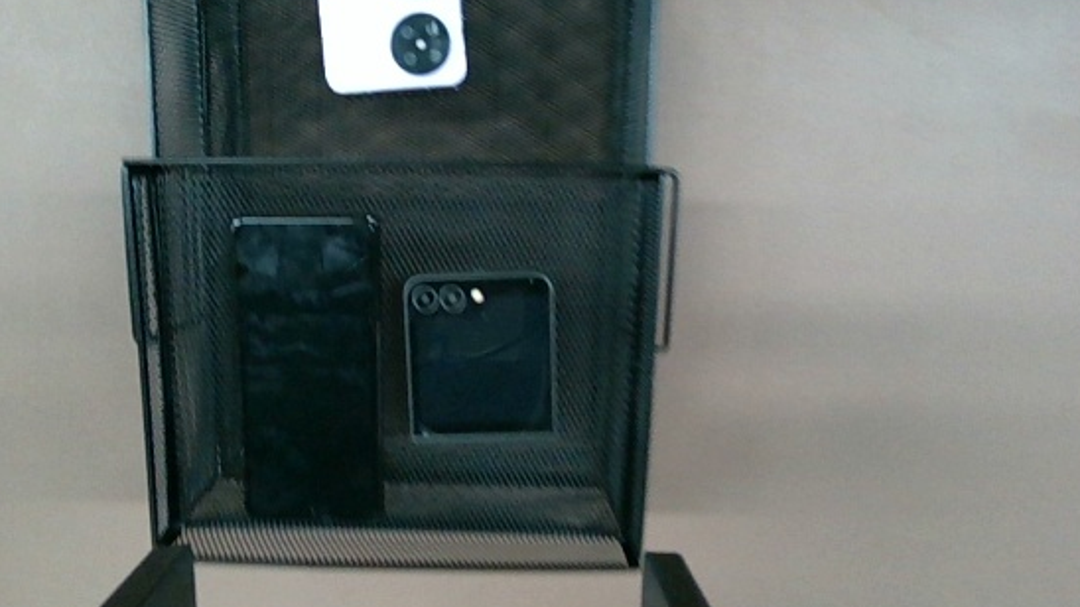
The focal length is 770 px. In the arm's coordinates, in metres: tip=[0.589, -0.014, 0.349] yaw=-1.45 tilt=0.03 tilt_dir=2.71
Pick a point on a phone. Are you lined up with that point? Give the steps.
Phone: at (306, 270)
Where the gripper would land: (456, 354)
Offset right in the picture ≈ -0.072 m
Offset up in the picture ≈ 0.042 m
Picture right, in the arm's axes = (cos(yaw), sin(yaw)) = (cos(-1.45), sin(-1.45)) = (0.121, -0.993)
Picture up, in the arm's axes = (-sin(yaw), cos(yaw)) = (0.993, 0.121)
Move = offset right × picture right + offset up × picture up = -0.072 × (0.121, -0.993) + 0.042 × (0.993, 0.121) = (0.033, 0.077) m
New position = tip + move = (0.589, -0.014) + (0.033, 0.077) = (0.622, 0.063) m
Distance to move = √(0.033² + 0.077²) = 0.084 m
Lined up (within 0.02 m)? 0.084 ≥ 0.02, so no
